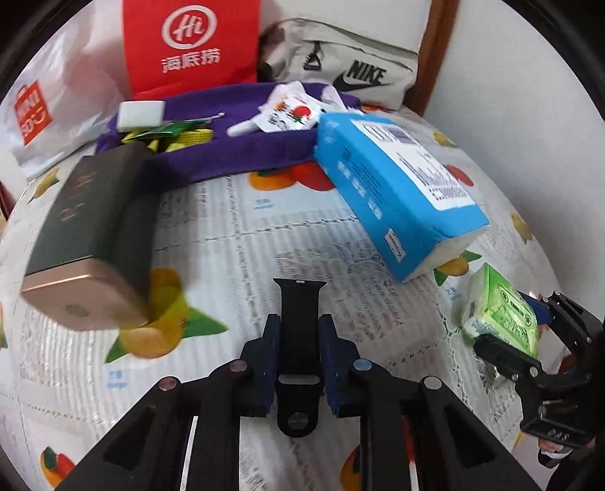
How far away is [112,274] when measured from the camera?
0.083 meters

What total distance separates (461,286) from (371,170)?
125 millimetres

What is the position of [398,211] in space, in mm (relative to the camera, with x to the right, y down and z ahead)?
(64, -32, 136)

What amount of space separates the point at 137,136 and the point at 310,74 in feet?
1.029

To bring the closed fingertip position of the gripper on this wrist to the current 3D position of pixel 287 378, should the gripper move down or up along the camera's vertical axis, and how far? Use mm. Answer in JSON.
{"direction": "down", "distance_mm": 24}

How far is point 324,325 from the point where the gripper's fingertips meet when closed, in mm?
26

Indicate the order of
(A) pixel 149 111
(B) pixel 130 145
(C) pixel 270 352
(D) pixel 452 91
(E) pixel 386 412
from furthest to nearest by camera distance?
(D) pixel 452 91
(A) pixel 149 111
(B) pixel 130 145
(C) pixel 270 352
(E) pixel 386 412

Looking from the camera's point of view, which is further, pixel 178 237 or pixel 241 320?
pixel 178 237

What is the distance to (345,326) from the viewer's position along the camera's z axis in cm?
13.8

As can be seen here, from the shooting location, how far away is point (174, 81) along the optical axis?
0.255 meters

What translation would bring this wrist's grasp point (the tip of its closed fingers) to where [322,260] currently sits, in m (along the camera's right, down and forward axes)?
(0.017, -0.036, 0.033)

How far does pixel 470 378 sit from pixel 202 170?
280 mm

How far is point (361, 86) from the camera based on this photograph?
13.53 inches

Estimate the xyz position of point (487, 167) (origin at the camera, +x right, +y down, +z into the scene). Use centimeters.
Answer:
(49.2, -24.6, 41.7)

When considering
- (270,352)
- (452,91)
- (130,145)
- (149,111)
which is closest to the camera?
(270,352)

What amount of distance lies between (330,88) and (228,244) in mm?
280

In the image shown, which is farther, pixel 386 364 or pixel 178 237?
pixel 178 237

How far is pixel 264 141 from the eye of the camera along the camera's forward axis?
0.608 ft

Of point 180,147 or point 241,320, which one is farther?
point 180,147

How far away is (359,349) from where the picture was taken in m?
0.131

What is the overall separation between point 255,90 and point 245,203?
10.05 inches

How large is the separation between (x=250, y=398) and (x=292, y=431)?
0.052 meters

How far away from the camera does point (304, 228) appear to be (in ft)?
0.584

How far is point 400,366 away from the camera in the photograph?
12.7cm

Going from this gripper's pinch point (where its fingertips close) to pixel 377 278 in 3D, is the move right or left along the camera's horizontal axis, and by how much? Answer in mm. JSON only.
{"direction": "right", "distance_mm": 58}

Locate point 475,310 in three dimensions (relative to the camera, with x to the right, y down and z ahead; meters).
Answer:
(0.109, 0.030, 0.111)

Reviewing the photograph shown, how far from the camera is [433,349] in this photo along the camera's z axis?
0.134 m
